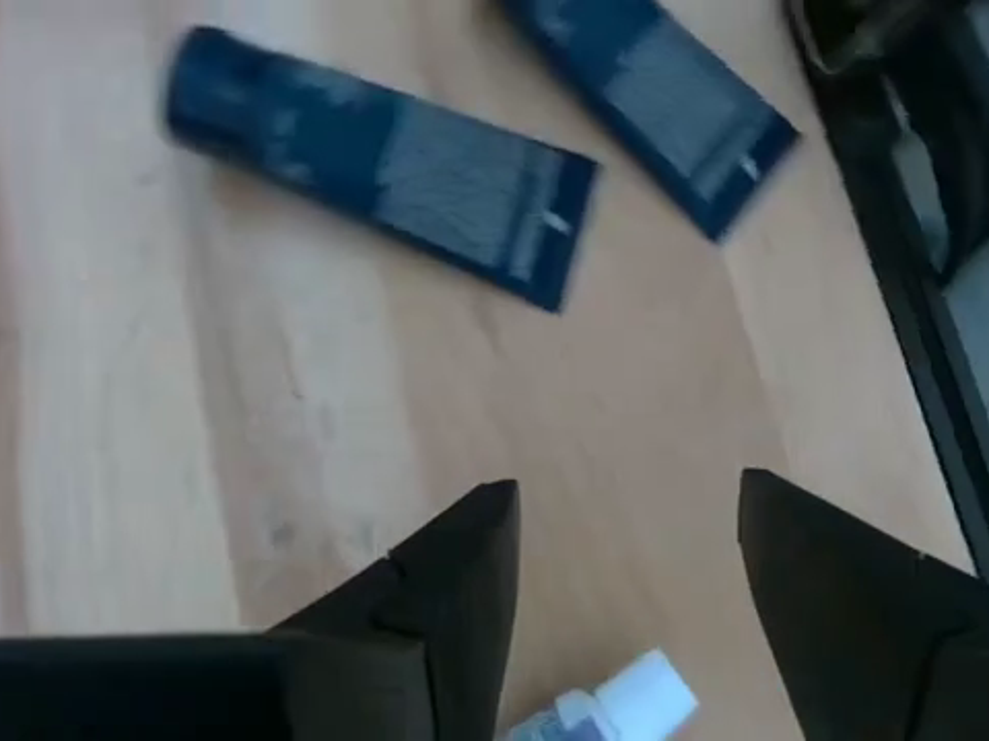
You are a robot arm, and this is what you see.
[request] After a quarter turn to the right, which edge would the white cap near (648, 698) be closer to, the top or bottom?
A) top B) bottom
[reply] B) bottom
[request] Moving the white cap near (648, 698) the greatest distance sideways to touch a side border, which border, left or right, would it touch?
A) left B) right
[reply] A) left
